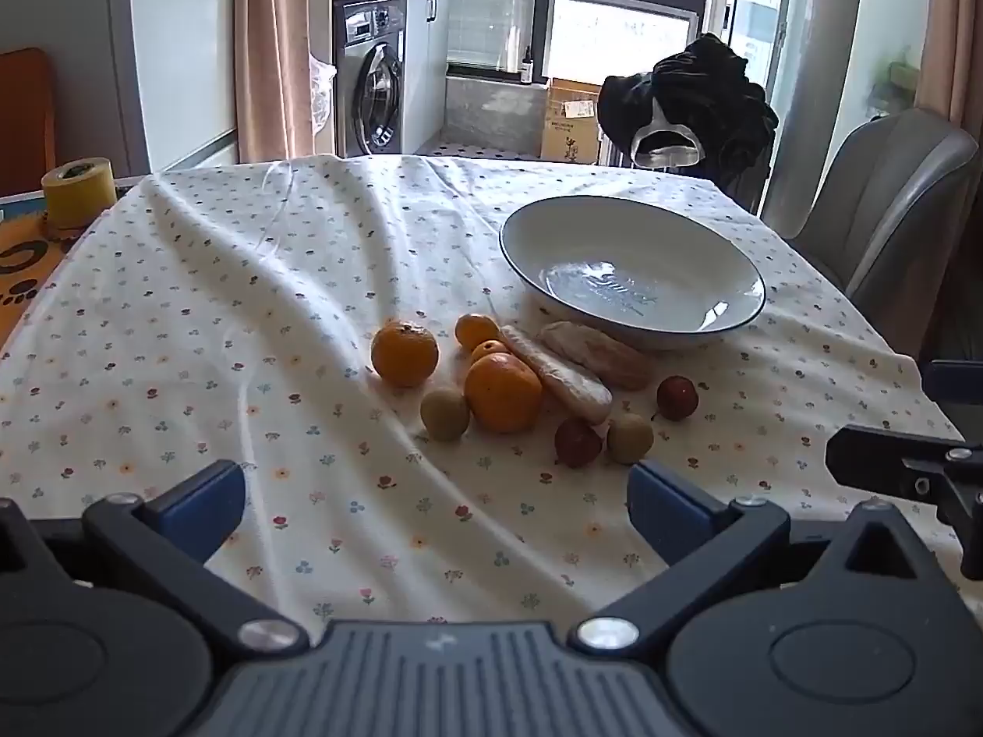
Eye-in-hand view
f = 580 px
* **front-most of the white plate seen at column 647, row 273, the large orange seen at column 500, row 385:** the large orange
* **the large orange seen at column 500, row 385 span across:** 4 cm
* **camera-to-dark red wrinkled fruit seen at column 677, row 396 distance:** 32 cm
